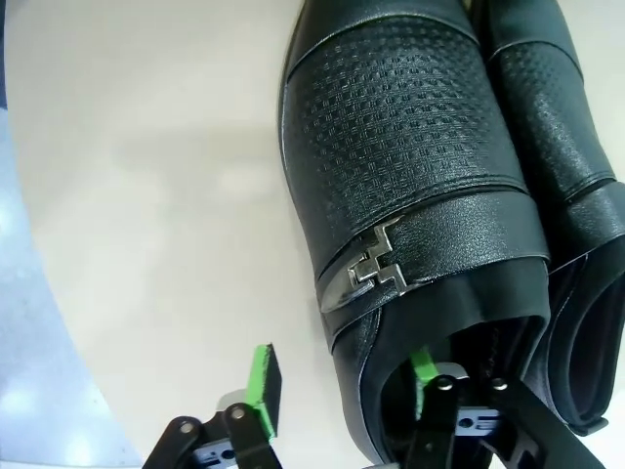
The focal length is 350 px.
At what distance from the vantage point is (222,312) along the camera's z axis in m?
0.18

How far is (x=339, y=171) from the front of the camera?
12.0 cm

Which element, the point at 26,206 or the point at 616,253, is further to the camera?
the point at 26,206

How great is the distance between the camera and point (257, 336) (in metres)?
0.18

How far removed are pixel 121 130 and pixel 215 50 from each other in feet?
0.19

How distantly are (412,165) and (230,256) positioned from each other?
0.327 ft

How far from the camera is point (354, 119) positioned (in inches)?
4.54

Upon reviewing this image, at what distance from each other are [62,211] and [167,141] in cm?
6.6

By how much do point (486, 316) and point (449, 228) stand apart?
28 mm

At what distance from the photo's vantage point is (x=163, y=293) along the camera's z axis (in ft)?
0.55

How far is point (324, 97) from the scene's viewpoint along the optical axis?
121mm

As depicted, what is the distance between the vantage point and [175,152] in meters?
0.15

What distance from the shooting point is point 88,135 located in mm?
135

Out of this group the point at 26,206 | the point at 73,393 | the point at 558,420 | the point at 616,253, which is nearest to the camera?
the point at 558,420

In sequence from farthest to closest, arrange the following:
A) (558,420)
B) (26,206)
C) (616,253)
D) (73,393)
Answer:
(73,393) > (26,206) > (616,253) > (558,420)

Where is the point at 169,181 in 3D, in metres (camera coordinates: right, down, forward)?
(-0.070, -0.034, 0.151)

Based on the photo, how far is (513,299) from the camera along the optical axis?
0.312 feet

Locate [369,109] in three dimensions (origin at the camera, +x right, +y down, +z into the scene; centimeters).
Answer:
(1.7, -4.9, 11.2)

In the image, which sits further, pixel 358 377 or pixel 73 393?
pixel 73 393

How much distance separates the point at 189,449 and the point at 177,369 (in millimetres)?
105

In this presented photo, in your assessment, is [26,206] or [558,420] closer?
[558,420]

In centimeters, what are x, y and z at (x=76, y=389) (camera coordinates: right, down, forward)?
(-95.8, 53.4, 108.7)

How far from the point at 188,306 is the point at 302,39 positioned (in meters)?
0.14
